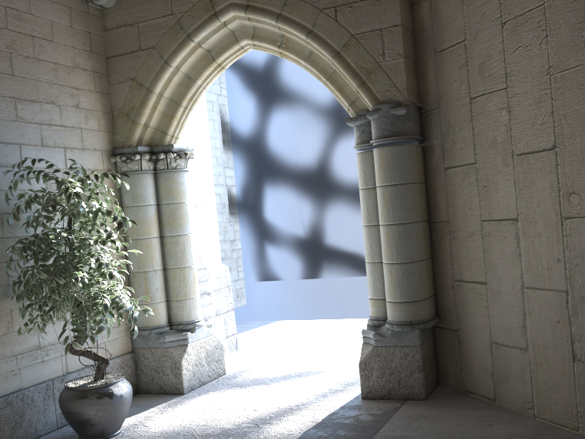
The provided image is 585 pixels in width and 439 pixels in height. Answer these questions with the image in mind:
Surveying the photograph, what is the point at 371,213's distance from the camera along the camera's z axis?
13.9 ft

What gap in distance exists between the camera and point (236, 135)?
656cm

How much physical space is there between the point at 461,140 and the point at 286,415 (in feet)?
6.18

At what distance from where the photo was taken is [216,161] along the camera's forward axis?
992cm

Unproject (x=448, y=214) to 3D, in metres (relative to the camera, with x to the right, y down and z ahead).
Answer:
(0.93, -0.03, 4.04)

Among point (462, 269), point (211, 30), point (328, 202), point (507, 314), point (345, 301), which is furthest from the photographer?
point (345, 301)

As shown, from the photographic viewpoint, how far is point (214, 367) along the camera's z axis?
504 centimetres

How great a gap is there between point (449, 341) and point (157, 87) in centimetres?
256

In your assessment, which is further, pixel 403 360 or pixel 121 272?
pixel 403 360

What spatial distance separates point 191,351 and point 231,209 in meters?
2.11

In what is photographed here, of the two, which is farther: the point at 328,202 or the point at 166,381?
the point at 328,202

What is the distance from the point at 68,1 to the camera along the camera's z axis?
4.56m

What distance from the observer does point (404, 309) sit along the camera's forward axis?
157 inches

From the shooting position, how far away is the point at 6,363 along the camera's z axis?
3.83m

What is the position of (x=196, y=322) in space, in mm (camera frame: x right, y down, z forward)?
(-693, 744, 4891)

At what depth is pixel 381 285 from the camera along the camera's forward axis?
4.22m

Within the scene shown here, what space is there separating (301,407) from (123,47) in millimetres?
2723

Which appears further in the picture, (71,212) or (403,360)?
(403,360)

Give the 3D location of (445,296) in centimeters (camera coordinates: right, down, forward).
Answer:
(94, 47, 414)

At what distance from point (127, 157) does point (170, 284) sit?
3.08ft

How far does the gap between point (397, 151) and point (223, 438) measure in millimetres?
1892

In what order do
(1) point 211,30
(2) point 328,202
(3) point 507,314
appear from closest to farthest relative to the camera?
(3) point 507,314 → (1) point 211,30 → (2) point 328,202

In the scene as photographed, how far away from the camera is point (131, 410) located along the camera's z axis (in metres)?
4.38
